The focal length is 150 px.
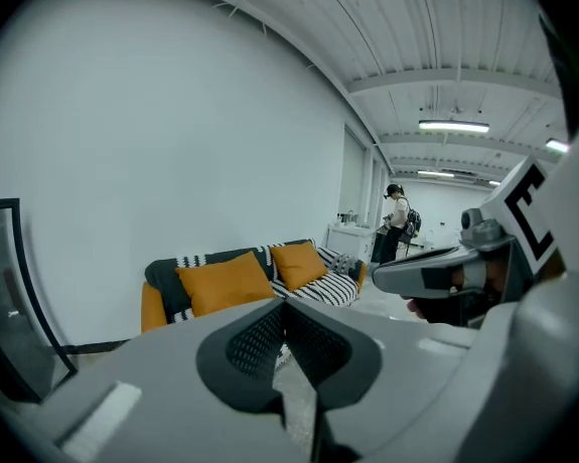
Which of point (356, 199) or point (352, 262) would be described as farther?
point (356, 199)

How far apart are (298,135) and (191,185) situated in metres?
1.11

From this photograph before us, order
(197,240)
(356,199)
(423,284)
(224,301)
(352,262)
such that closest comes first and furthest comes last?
1. (423,284)
2. (224,301)
3. (197,240)
4. (352,262)
5. (356,199)

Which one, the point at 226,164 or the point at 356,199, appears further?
the point at 356,199

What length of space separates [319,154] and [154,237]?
69.05 inches

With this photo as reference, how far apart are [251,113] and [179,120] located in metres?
0.54

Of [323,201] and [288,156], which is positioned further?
[323,201]

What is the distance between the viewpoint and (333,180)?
197.4cm

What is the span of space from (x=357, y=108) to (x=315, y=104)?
1.00 metres

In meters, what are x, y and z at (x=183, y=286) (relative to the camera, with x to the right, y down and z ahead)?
(-0.566, 0.298, 0.697)

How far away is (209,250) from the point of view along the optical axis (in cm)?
96.2

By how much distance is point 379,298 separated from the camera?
1.73 m

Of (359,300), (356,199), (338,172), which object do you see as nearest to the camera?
(359,300)

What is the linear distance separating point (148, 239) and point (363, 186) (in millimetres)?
3879

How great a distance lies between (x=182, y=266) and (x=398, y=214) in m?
2.65

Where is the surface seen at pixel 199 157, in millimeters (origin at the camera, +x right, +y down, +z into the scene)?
(-558, -460, 808)

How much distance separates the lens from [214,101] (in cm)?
76.6

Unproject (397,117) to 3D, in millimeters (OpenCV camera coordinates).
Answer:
(2020, -2125, 2072)

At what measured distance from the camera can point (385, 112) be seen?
6.685ft

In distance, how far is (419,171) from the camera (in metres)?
4.01

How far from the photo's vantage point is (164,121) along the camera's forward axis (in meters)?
0.60

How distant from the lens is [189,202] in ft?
2.70

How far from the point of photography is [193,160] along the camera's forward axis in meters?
0.79
